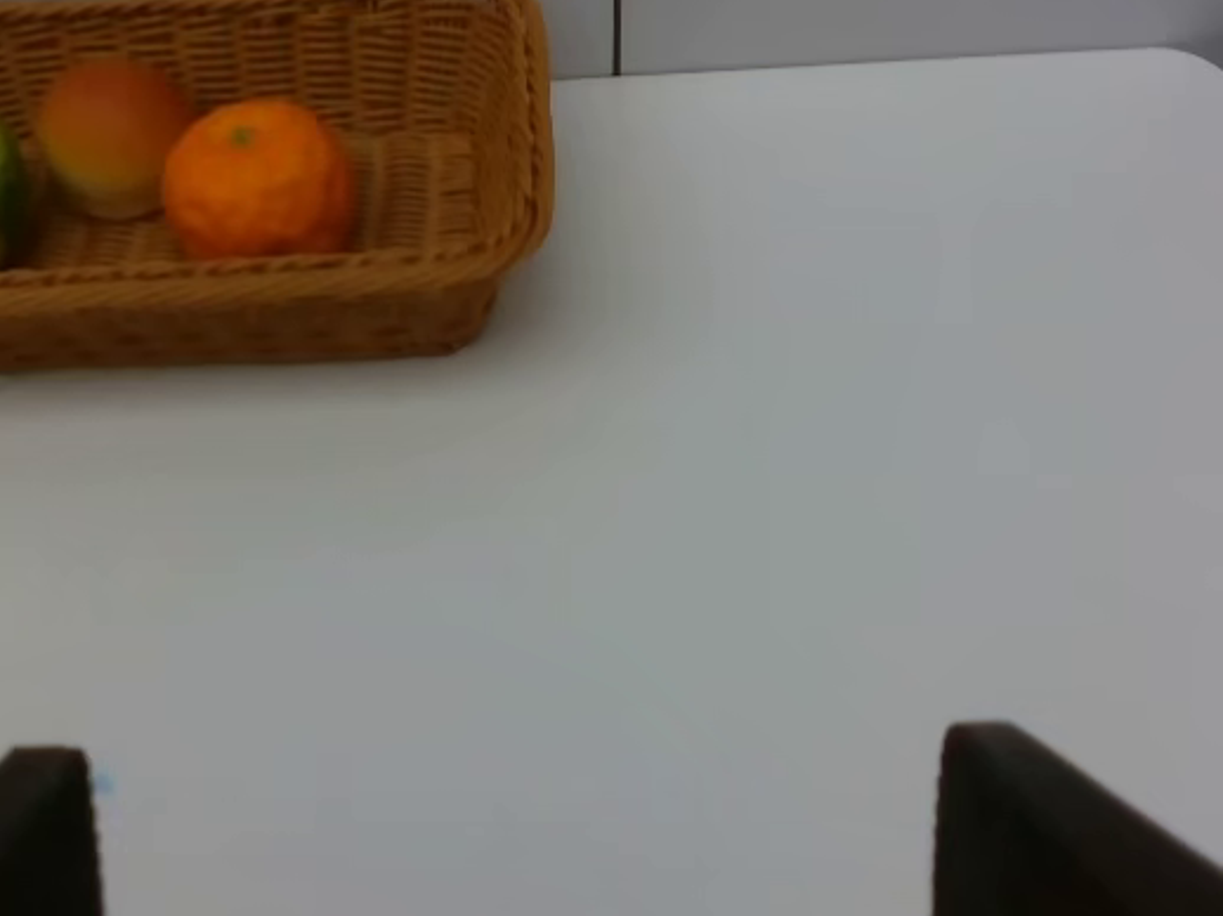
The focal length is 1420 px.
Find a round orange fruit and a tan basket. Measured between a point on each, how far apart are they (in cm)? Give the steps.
Round orange fruit: at (260, 182), depth ≈ 53.5 cm
Tan basket: at (428, 69), depth ≈ 62.6 cm
Gap across the image ≈ 9.0 cm
Depth gap = 62.6 - 53.5 = 9.1 cm
Distance = sqrt(gap across the image^2 + depth gap^2) = sqrt(9.0^2 + 9.1^2) = 12.8 cm
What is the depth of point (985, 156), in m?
0.614
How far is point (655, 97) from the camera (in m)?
0.666
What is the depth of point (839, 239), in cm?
58.4
